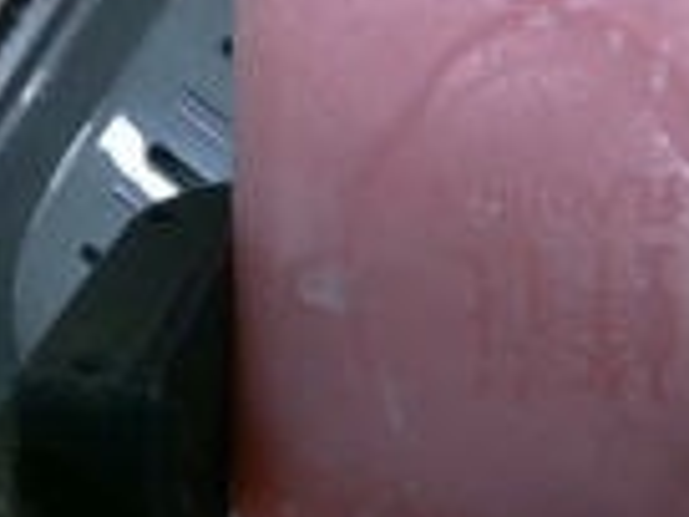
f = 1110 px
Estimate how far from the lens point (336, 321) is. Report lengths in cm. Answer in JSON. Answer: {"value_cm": 8.0}
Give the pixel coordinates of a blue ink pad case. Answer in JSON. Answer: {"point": null}
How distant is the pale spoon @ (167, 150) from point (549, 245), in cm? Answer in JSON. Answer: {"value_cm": null}
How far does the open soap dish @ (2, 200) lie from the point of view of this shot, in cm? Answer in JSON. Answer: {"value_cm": 14.0}
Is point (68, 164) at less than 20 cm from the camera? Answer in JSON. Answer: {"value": true}
